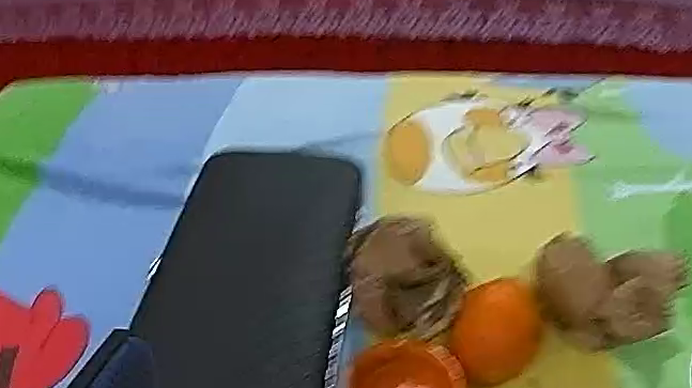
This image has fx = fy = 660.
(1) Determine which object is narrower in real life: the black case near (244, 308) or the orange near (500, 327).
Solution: the orange
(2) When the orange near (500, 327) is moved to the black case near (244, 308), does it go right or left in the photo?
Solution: left
